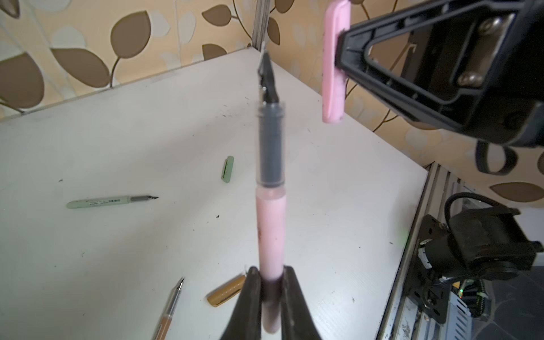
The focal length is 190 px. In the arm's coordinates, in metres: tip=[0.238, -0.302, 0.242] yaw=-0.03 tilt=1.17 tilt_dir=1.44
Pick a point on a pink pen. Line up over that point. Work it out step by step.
Pink pen: at (271, 178)
Going straight down, the gripper lands at: (271, 276)
Gap right in the image ≈ -0.012 m
Gap up in the image ≈ 0.021 m
Image right, in the arm's axes = (cos(yaw), sin(yaw)) = (cos(-0.03), sin(-0.03)) = (1.000, -0.030)
Image up, in the arm's axes = (-sin(yaw), cos(yaw)) = (0.030, 1.000)
Move = gap right * image right + gap up * image up = -0.012 * (1.000, -0.030) + 0.021 * (0.030, 1.000) = (-0.011, 0.021) m
New position = tip + move = (0.238, -0.302) + (-0.011, 0.021) = (0.227, -0.281) m
Distance to move = sqrt((-0.011)^2 + 0.021^2) = 0.024 m
Lined up already (within 0.02 m)? 0.024 >= 0.02, so no
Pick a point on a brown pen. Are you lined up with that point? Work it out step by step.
Brown pen: at (163, 327)
Going straight down, the gripper lands at: (271, 276)
Gap right in the image ≈ -0.089 m
Gap up in the image ≈ -0.014 m
Image right, in the arm's axes = (cos(yaw), sin(yaw)) = (cos(-0.03), sin(-0.03)) = (1.000, -0.030)
Image up, in the arm's axes = (-sin(yaw), cos(yaw)) = (0.030, 1.000)
Move = gap right * image right + gap up * image up = -0.089 * (1.000, -0.030) + (-0.014) * (0.030, 1.000) = (-0.089, -0.011) m
New position = tip + move = (0.238, -0.302) + (-0.089, -0.011) = (0.149, -0.313) m
Distance to move = sqrt((-0.089)^2 + (-0.011)^2) = 0.090 m
Lined up (within 0.02 m)? 0.090 >= 0.02, so no
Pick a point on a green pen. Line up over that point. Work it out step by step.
Green pen: at (119, 200)
Going straight down, the gripper lands at: (271, 276)
Gap right in the image ≈ -0.203 m
Gap up in the image ≈ 0.139 m
Image right, in the arm's axes = (cos(yaw), sin(yaw)) = (cos(-0.03), sin(-0.03)) = (1.000, -0.030)
Image up, in the arm's axes = (-sin(yaw), cos(yaw)) = (0.030, 1.000)
Move = gap right * image right + gap up * image up = -0.203 * (1.000, -0.030) + 0.139 * (0.030, 1.000) = (-0.199, 0.145) m
New position = tip + move = (0.238, -0.302) + (-0.199, 0.145) = (0.039, -0.157) m
Distance to move = sqrt((-0.199)^2 + 0.145^2) = 0.246 m
Lined up already (within 0.02 m)? 0.246 >= 0.02, so no
